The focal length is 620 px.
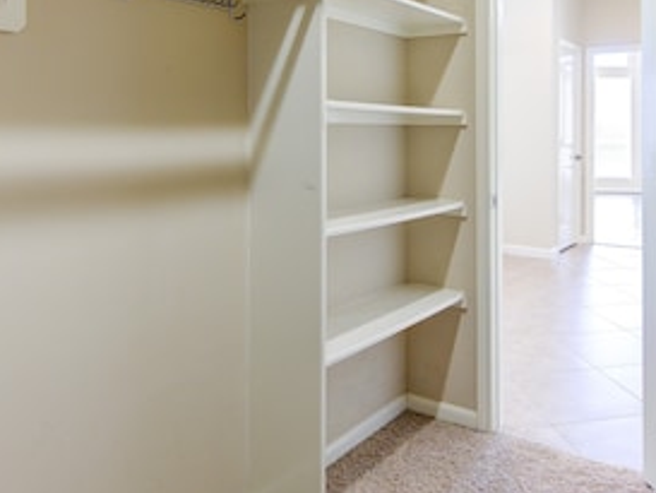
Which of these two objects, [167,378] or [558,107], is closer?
[167,378]

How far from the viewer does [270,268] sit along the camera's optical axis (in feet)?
6.29

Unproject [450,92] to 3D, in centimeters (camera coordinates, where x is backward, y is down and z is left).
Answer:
(-245, -64, -51)

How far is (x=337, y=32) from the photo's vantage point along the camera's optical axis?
2.21 meters

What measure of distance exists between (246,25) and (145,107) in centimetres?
44

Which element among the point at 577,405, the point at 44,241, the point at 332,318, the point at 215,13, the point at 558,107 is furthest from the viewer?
the point at 558,107

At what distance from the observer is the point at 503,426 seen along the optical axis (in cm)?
267

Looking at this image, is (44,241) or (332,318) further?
(332,318)

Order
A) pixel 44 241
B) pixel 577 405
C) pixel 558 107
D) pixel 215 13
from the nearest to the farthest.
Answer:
pixel 44 241 < pixel 215 13 < pixel 577 405 < pixel 558 107

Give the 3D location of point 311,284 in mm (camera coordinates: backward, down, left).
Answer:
(-1826, 94, 36)

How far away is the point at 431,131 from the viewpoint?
254 cm

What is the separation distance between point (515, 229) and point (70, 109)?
5.20m

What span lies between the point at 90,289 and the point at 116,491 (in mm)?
519

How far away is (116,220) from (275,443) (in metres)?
0.84

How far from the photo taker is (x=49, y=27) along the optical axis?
1408 millimetres

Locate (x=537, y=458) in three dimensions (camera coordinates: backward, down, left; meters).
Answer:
(-2.39, 0.76, -0.79)

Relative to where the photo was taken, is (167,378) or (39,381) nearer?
(39,381)

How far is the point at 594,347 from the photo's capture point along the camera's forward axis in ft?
11.6

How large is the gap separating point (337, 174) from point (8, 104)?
1.18 m

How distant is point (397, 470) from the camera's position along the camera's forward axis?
2368mm

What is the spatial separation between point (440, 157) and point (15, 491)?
1749mm

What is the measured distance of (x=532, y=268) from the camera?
5538mm

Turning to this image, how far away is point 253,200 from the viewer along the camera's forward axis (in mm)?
1929
